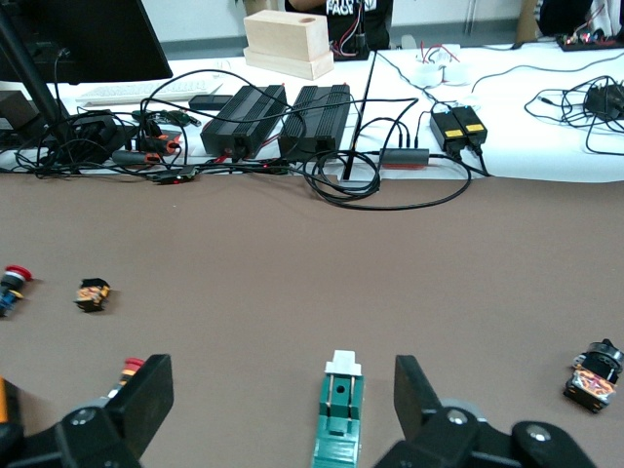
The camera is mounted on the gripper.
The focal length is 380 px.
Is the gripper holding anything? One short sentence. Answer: No, the gripper's jaws are open and don't appear to be holding anything.
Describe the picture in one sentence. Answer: Two black gripper jaws reach over a brown work surface with a green and white part and several small electrical components, while a white table behind holds a monitor, black boxes and tangled cables.
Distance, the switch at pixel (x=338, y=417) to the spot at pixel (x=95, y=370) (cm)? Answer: 33.3
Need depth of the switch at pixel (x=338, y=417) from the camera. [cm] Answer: 38.3
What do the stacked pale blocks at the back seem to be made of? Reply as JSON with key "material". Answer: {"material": "wood"}
